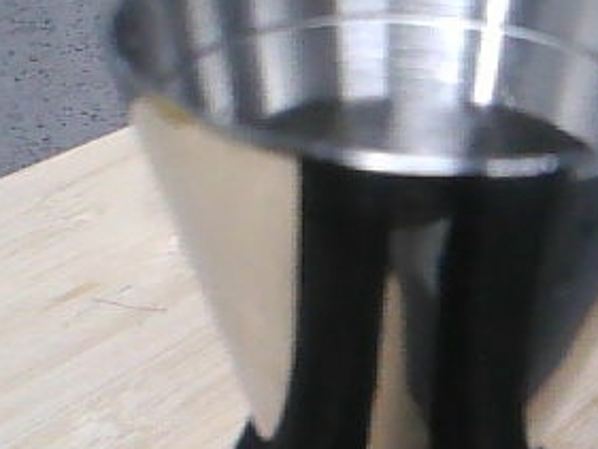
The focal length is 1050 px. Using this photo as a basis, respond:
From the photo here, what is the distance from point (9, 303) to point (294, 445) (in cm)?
21.5

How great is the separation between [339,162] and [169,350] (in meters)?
0.214

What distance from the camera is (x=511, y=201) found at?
60mm

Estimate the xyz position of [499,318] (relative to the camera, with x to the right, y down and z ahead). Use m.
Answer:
(0.013, 0.006, 0.067)

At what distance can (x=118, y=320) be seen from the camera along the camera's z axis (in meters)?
0.277

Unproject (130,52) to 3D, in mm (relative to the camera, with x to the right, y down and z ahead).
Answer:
(-13, -14, 85)

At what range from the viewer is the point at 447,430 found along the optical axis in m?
0.076

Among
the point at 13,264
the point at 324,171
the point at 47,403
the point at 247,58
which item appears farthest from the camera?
the point at 13,264

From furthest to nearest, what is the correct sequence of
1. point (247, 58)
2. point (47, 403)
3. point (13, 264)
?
point (13, 264) → point (47, 403) → point (247, 58)

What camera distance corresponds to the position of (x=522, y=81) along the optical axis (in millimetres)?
104

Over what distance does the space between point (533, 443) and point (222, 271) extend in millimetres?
29

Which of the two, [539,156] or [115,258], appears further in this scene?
[115,258]

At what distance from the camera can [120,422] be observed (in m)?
0.251

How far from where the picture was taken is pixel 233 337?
8.1 cm

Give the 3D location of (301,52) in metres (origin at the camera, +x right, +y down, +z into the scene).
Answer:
(0.000, -0.017, 0.104)

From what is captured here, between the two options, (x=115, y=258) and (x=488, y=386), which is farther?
(x=115, y=258)

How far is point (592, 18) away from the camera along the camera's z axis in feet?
0.324

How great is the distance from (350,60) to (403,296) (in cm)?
4.5

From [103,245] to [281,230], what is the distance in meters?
0.241

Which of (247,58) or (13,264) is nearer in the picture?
(247,58)

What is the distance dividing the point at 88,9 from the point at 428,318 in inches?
16.11

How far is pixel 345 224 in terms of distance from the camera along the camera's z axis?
6.3 cm

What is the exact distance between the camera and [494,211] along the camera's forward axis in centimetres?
6.1
